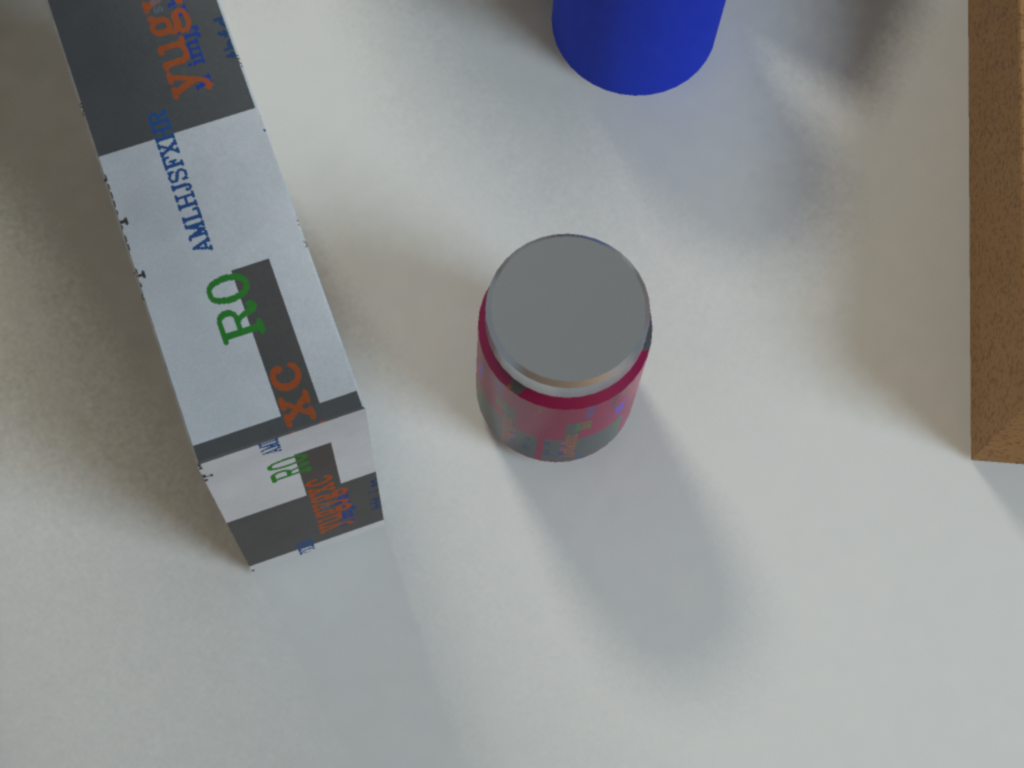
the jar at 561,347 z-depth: 648 millimeters
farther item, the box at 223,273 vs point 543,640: point 543,640
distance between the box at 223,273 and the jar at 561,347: 132 millimeters
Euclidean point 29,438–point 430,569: 175 millimeters
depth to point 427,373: 747 millimeters
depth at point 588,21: 747 millimeters
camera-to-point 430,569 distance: 721 millimeters
